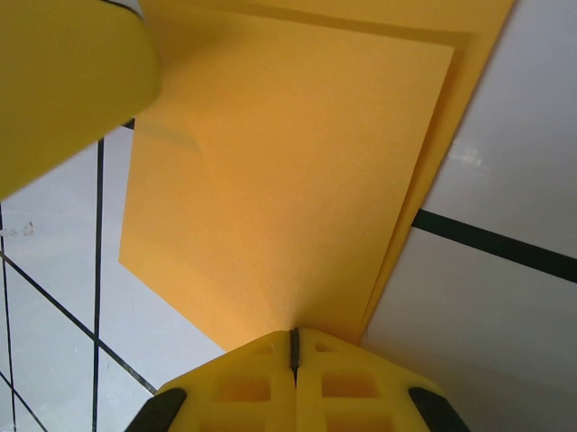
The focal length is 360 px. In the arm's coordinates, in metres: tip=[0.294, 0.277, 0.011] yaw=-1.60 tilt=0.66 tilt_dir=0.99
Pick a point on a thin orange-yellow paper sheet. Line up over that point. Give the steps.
Thin orange-yellow paper sheet: pixel (277, 148)
Going straight down, the gripper lands at: (302, 345)
Offset right in the image ≈ -0.005 m
Offset up in the image ≈ 0.053 m
Image right, in the arm's axes = (cos(yaw), sin(yaw)) = (cos(-1.60), sin(-1.60)) = (-0.029, -1.000)
Image up, in the arm's axes = (-sin(yaw), cos(yaw)) = (1.000, -0.029)
Move = offset right · image right + offset up · image up = -0.005 · (-0.029, -1.000) + 0.053 · (1.000, -0.029) = (0.053, 0.003) m
Target = tip + move = (0.294, 0.277) + (0.053, 0.003) = (0.347, 0.280) m
Length of the move = √(0.053² + 0.003²) = 0.053 m
Already lined up (within 0.02 m)? 0.053 ≥ 0.02, so no
